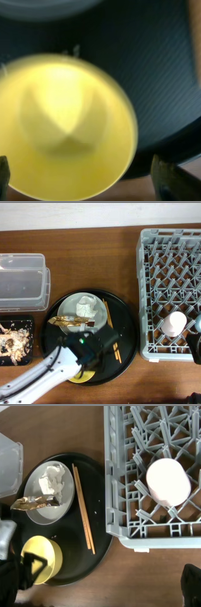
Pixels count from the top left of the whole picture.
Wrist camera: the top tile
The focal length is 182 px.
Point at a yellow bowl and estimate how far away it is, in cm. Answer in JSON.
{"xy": [53, 123], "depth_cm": 18.0}
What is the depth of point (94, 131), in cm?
17.6
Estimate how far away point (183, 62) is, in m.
0.155
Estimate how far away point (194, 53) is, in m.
0.152
